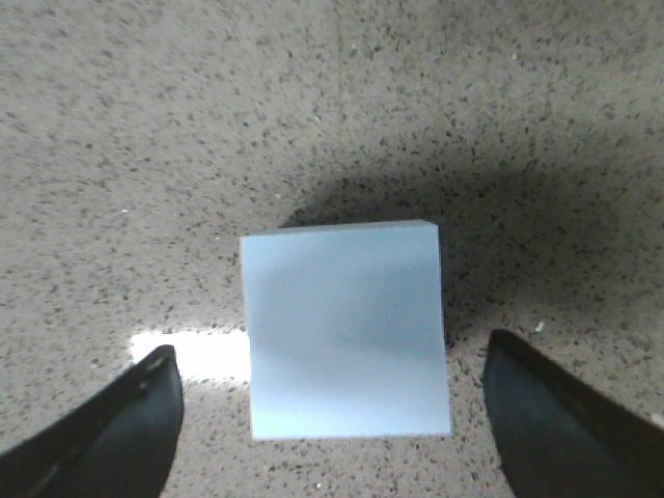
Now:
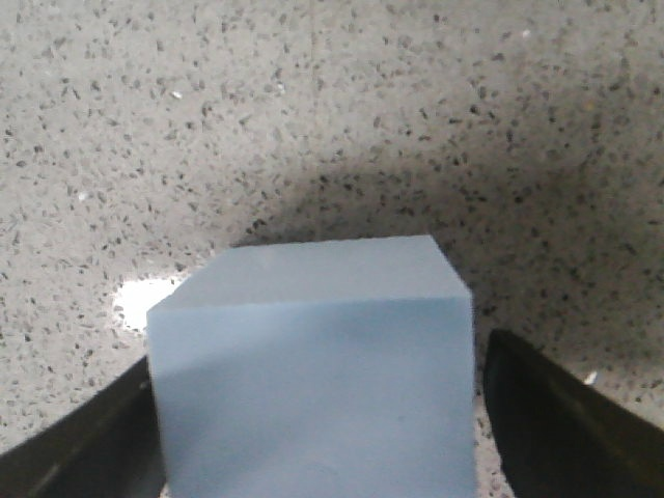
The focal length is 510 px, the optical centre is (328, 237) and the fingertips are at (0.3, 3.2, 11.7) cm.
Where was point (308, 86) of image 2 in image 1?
[336, 118]
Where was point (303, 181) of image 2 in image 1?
[330, 181]
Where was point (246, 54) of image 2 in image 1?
[295, 97]
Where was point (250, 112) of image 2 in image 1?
[296, 135]
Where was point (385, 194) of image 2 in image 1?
[388, 191]
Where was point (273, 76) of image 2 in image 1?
[312, 111]
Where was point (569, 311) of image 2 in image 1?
[521, 276]
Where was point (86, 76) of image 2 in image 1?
[185, 110]
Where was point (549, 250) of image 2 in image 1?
[504, 231]
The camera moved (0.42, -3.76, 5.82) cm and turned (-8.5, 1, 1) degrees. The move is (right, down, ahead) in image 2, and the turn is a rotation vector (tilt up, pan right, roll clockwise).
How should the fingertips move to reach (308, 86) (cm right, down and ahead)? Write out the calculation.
Match in image 1: (336, 118)
Lens distortion: small
With the camera's turn undone = (336, 118) rotated by (8.5, -1, -1) degrees = (324, 35)
Parallax in y = 35 − 86 = -51 px
Pixels from centre = 35 − 237 = -202 px
Depth = (focal length × move down − pixels from centre × move ahead) ÷ parallax = (510 × (-3.76) − (-202) × 5.82) ÷ (-51) = (-1917.6 − (-1175.64)) ÷ (-51) = -741.96 ÷ (-51) = 14.5 cm
Right of the camera = (x − centre x) × depth ÷ focal length = (308 − 328) × 14.5 ÷ 510 = -0.6 cm
Down from the camera = (y − centre y) × depth ÷ focal length = (86 − 237) × 14.5 ÷ 510 = -4.3 cm
Offset = (right, down, depth) − fingertips = (-0.6, -4.3, 14.5) − (0.3, 3.2, 11.7) = (-0.9, -7.5, 2.8) cm
Between the fingers? no
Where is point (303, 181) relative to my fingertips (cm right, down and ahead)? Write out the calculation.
Match in image 1: (330, 181)
Lens distortion: small
With the camera's turn undone = (330, 181) rotated by (8.5, -1, -1) degrees = (319, 103)
Parallax in y = 103 − 181 = -78 px
Pixels from centre = 103 − 237 = -134 px
Depth = (focal length × move down − pixels from centre × move ahead) ÷ parallax = (510 × (-3.76) − (-134) × 5.82) ÷ (-78) = (-1917.6 − (-779.88)) ÷ (-78) = -1137.72 ÷ (-78) = 14.6 cm
Right of the camera = (x − centre x) × depth ÷ focal length = (303 − 328) × 14.6 ÷ 510 = -0.7 cm
Down from the camera = (y − centre y) × depth ÷ focal length = (181 − 237) × 14.6 ÷ 510 = -1.6 cm
Offset = (right, down, depth) − fingertips = (-0.7, -1.6, 14.6) − (0.3, 3.2, 11.7) = (-1.0, -4.8, 2.9) cm
Between the fingers? no
